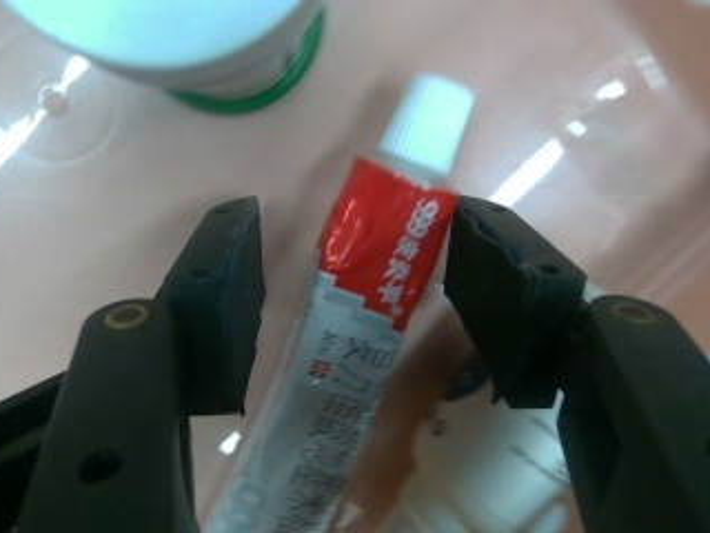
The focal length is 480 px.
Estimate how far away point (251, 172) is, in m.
0.10
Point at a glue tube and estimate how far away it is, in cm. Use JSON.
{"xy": [391, 214], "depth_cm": 8.2}
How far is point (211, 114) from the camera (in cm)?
10.1
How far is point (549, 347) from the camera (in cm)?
6.9
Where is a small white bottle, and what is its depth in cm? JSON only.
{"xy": [489, 478], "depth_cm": 9.2}
